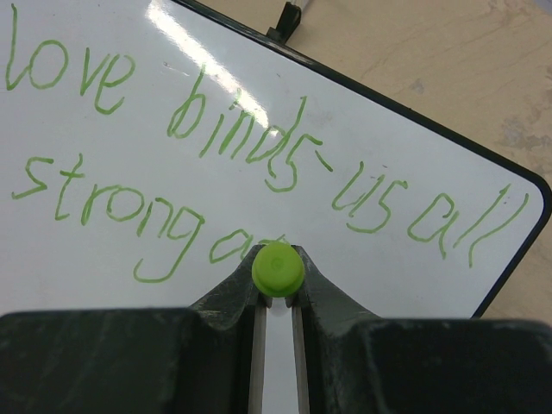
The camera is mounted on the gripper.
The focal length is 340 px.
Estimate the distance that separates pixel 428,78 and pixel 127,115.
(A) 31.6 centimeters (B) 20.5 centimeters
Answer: A
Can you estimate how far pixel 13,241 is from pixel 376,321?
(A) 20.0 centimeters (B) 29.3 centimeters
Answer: B
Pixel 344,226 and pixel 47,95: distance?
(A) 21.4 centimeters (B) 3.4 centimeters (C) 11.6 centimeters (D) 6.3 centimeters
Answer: A
